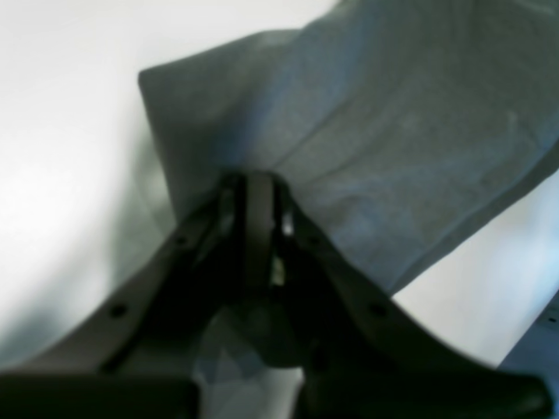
So how far away from us is point (336, 269) in this picture in cm? No need to be exact.
8 cm
Judging by depth only, is point (350, 179) nearer to the viewer than point (41, 216)? (Y/N)
N
distance camera point (367, 148)
Measure in cm. No need to be exact.
15 cm
If you measured straight from point (367, 148) to point (335, 144) with a ruler, what would you get in cm? No need to be exact.
2 cm
Which is the far one, point (243, 125) or point (345, 178)?
point (345, 178)
For this image, determine the depth of point (335, 144). Measure in cm. No need to be exact.
14 cm
What's the as-the-crow-flies distance from point (345, 178) to point (243, 125) in cm? No need to be exact.
5 cm
